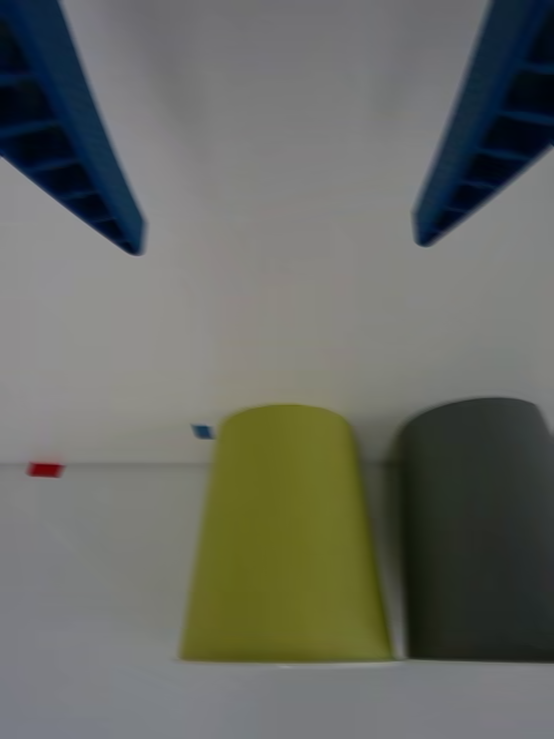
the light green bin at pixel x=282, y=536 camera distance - 39.1 centimetres
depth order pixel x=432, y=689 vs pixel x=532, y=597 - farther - pixel x=432, y=689
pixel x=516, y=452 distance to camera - 41.4 centimetres
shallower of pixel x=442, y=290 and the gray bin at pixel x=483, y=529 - pixel x=442, y=290
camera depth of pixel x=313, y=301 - 33.2 centimetres
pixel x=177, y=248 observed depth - 28.9 centimetres
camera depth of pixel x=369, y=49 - 19.1 centimetres
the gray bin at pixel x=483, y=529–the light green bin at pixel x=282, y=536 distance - 17.2 centimetres
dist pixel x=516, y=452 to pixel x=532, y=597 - 12.4 centimetres
